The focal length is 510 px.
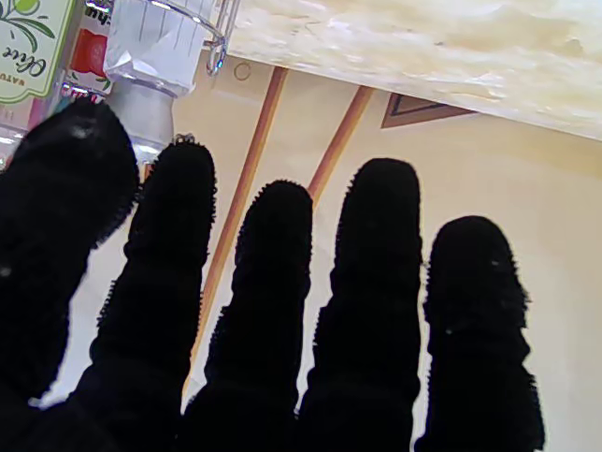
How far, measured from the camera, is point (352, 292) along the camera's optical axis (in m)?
0.122

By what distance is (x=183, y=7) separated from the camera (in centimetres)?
19.9

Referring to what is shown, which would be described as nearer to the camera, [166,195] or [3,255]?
[3,255]

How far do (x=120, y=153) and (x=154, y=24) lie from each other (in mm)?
136

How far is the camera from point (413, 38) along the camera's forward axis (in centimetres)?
26.8

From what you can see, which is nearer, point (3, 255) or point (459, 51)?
point (3, 255)

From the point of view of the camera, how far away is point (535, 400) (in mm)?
119

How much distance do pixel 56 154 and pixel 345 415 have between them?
0.075m

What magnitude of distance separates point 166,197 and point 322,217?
29.5 cm

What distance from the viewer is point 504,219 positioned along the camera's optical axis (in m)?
0.390

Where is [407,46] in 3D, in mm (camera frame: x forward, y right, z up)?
(283, 53, 94)

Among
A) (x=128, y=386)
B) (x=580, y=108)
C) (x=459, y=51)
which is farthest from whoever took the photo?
(x=580, y=108)

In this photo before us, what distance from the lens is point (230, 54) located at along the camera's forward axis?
16.40 inches

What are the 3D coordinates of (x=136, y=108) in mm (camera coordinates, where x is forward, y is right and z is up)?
(205, -69, 50)

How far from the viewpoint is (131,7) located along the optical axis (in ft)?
0.620

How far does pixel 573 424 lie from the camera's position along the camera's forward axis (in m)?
0.375

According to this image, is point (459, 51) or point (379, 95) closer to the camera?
point (459, 51)

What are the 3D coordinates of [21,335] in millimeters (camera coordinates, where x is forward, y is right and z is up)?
(58, -35, -14)

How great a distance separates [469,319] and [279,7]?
203mm

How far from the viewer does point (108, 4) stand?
7.74 inches

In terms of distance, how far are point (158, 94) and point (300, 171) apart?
0.214m

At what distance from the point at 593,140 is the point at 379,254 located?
0.317 m

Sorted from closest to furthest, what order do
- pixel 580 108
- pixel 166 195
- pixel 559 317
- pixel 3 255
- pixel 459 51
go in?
pixel 3 255
pixel 166 195
pixel 459 51
pixel 580 108
pixel 559 317
